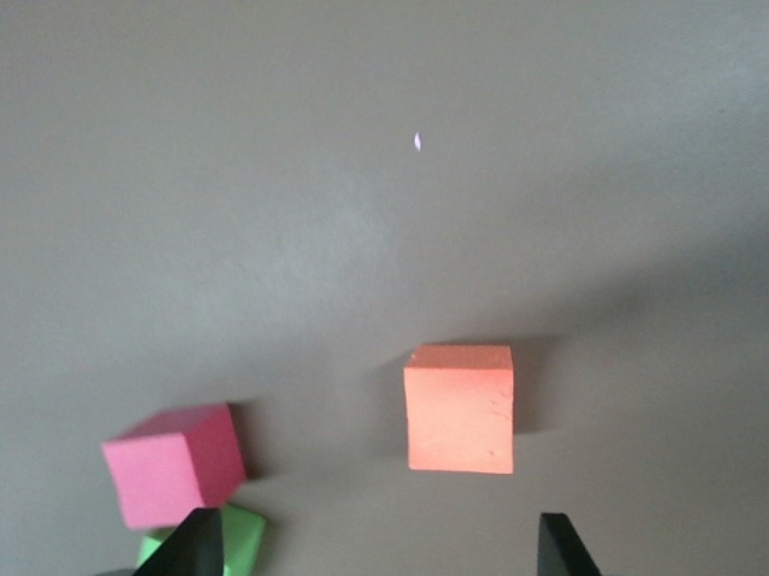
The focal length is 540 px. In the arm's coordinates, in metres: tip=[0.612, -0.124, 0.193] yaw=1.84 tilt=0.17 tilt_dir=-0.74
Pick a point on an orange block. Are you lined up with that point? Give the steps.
Orange block: pixel (458, 386)
Going straight down, the gripper lands at: (432, 403)
Error right in the picture ≈ 0.014 m
Error up in the picture ≈ 0.011 m
Picture right, in the arm's axes = (cos(yaw), sin(yaw)) = (cos(1.84), sin(1.84)) = (-0.266, 0.964)
Picture up, in the arm's axes = (-sin(yaw), cos(yaw)) = (-0.964, -0.266)
Move = error right * picture right + error up * picture up = 0.014 * (-0.266, 0.964) + 0.011 * (-0.964, -0.266) = (-0.014, 0.011) m
Target = tip + move = (0.612, -0.124) + (-0.014, 0.011) = (0.598, -0.113) m
Distance to move = sqrt((-0.014)^2 + 0.011^2) = 0.018 m
Lined up (within 0.02 m)? 0.018 < 0.02, so yes
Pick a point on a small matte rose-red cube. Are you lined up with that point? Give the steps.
Small matte rose-red cube: pixel (176, 463)
Going straight down, the gripper lands at: (432, 403)
Error right in the picture ≈ -0.163 m
Error up in the picture ≈ -0.043 m
Picture right, in the arm's axes = (cos(yaw), sin(yaw)) = (cos(1.84), sin(1.84)) = (-0.266, 0.964)
Picture up, in the arm's axes = (-sin(yaw), cos(yaw)) = (-0.964, -0.266)
Move = error right * picture right + error up * picture up = -0.163 * (-0.266, 0.964) + (-0.043) * (-0.964, -0.266) = (0.085, -0.146) m
Target = tip + move = (0.612, -0.124) + (0.085, -0.146) = (0.697, -0.270) m
Distance to move = sqrt(0.085^2 + (-0.146)^2) = 0.169 m
Lined up (within 0.02 m)? 0.169 >= 0.02, so no
